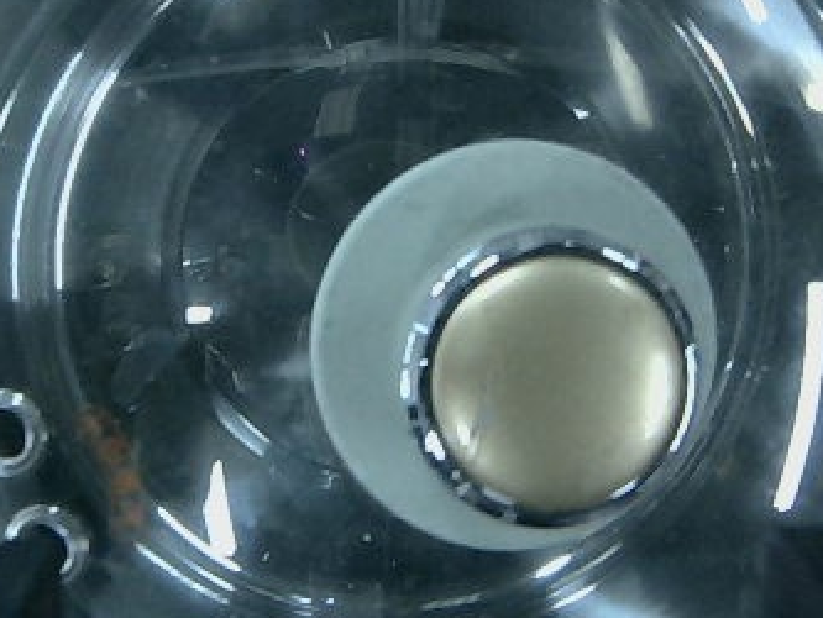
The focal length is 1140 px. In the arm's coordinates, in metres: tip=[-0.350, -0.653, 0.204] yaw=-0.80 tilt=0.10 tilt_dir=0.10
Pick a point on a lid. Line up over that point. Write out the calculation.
Lid: pixel (460, 174)
Going straight down, the gripper lands at: (391, 521)
Offset right in the image ≈ 0.012 m
Offset up in the image ≈ 0.053 m
Image right, in the arm's axes = (cos(yaw), sin(yaw)) = (cos(-0.80), sin(-0.80)) = (0.697, -0.717)
Image up, in the arm's axes = (-sin(yaw), cos(yaw)) = (0.717, 0.697)
Move = offset right × image right + offset up × image up = 0.012 × (0.697, -0.717) + 0.053 × (0.717, 0.697) = (0.046, 0.028) m
Target = tip + move = (-0.350, -0.653) + (0.046, 0.028) = (-0.304, -0.625) m
Distance to move = √(0.046² + 0.028²) = 0.054 m
Lined up to begin with (within 0.02 m)? 0.054 ≥ 0.02, so no
